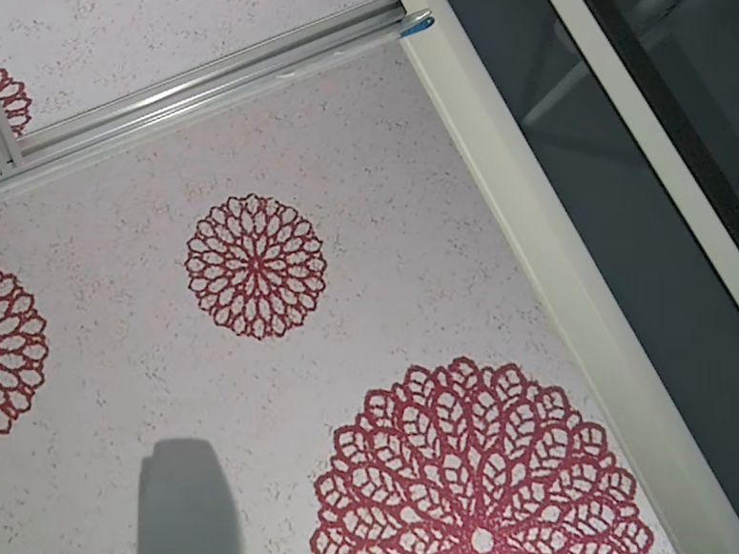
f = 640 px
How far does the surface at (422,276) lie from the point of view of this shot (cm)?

Roughly 83.1 centimeters

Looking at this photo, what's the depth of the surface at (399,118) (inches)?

Roughly 34.7 inches

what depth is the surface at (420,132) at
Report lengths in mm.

Roughly 886 millimeters

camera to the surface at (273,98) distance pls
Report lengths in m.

Roughly 0.836 meters

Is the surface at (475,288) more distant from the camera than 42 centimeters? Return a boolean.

True

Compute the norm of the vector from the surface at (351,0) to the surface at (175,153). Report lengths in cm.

Roughly 28.1 centimeters

